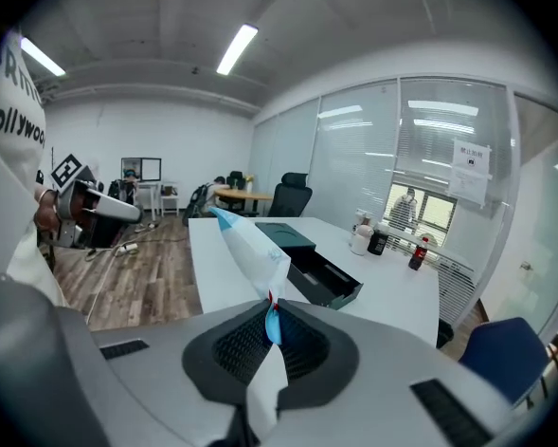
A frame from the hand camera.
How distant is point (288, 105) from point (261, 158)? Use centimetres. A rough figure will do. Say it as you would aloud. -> one hundred thirty-one centimetres
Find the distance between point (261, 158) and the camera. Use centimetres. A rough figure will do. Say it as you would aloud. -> three hundred twenty-two centimetres
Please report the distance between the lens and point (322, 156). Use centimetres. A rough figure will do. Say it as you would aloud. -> one hundred eighty-three centimetres
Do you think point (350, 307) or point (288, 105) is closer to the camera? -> point (350, 307)
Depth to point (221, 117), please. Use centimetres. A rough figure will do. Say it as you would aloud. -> three hundred four centimetres
